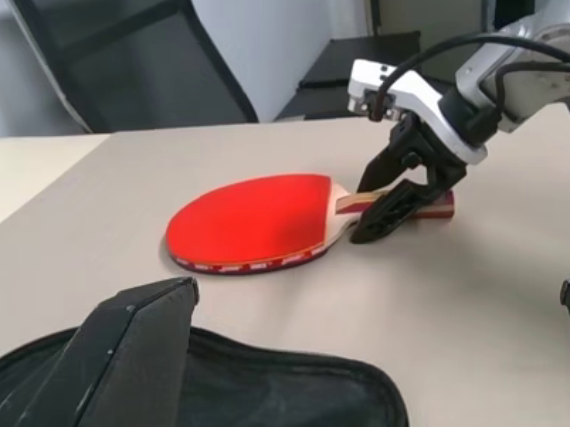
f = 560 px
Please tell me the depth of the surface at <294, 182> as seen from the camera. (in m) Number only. 0.537
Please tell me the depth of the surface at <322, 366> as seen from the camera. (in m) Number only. 0.328
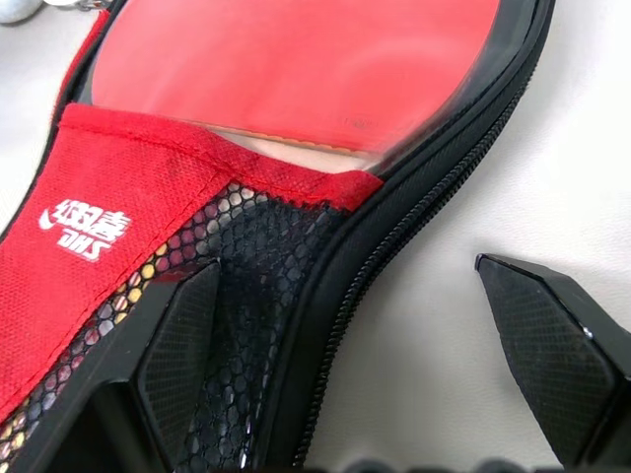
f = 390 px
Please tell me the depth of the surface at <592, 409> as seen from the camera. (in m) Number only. 0.063
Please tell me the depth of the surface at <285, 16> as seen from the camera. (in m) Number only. 0.126
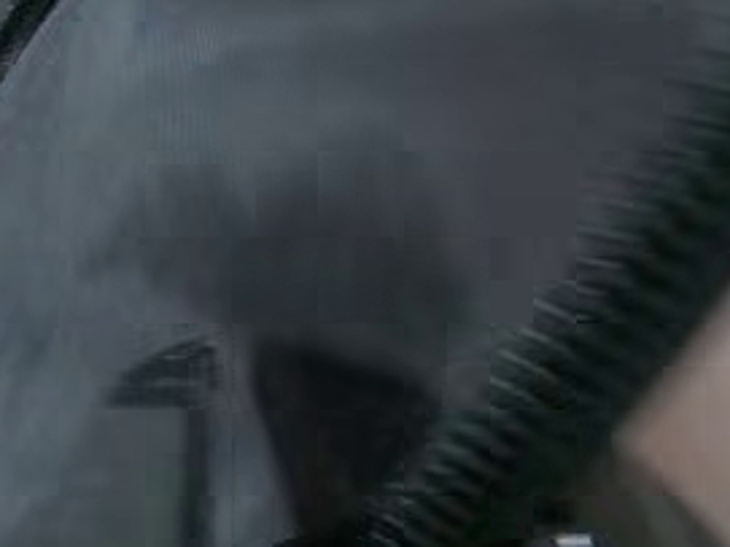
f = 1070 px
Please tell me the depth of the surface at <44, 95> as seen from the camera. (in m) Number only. 0.144
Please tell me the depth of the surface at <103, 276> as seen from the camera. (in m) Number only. 0.127
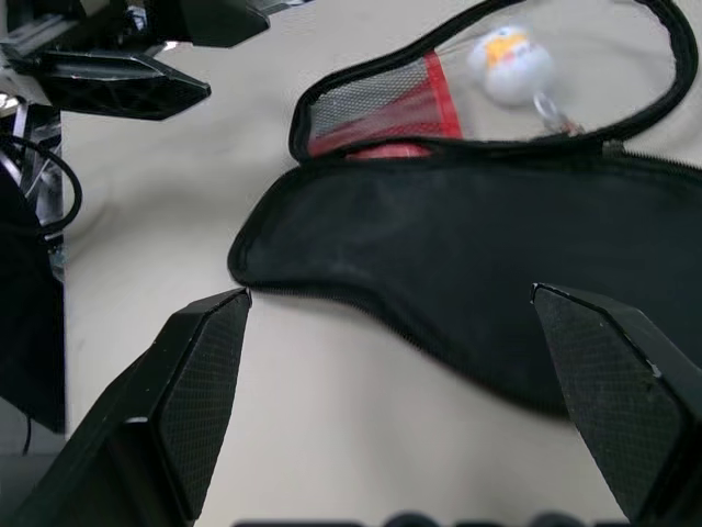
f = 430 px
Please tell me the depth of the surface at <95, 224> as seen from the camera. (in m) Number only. 0.306
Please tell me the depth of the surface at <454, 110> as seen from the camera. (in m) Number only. 0.285
